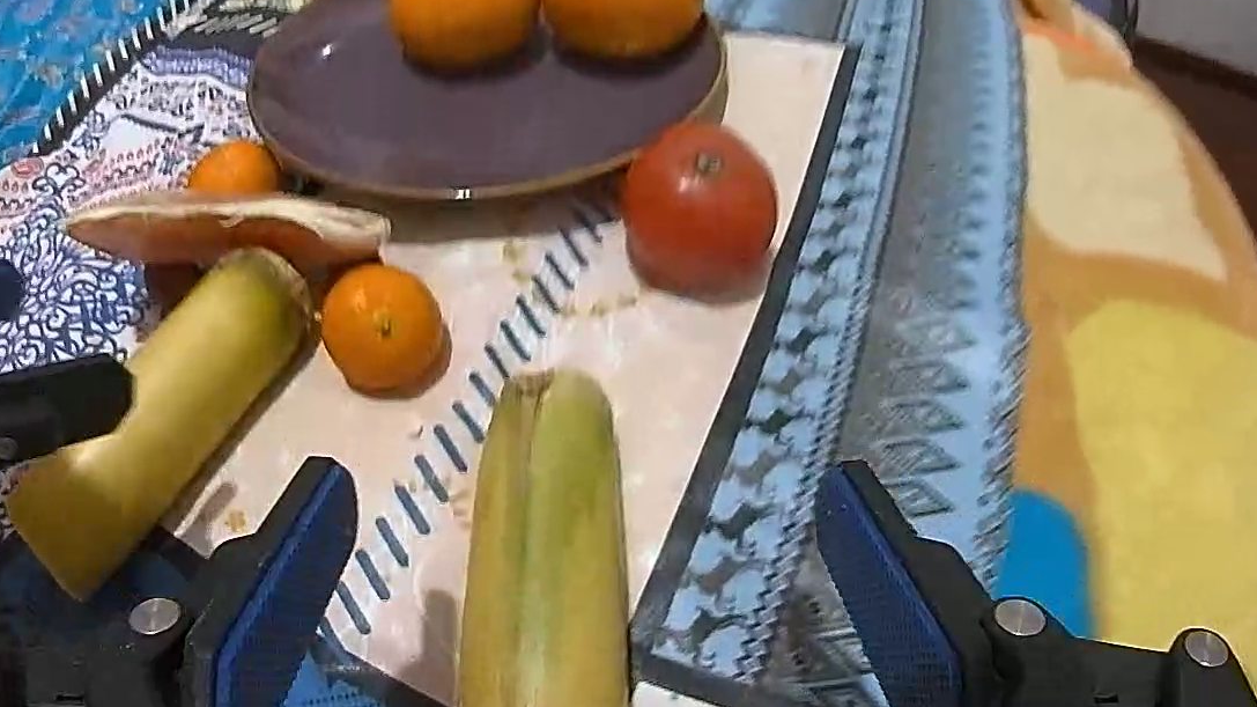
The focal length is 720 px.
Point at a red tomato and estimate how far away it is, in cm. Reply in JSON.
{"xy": [702, 196], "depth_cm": 20.1}
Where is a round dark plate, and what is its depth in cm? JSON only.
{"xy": [342, 107], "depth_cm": 27.1}
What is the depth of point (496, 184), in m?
0.230
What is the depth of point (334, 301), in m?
0.188
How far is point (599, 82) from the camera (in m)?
0.282
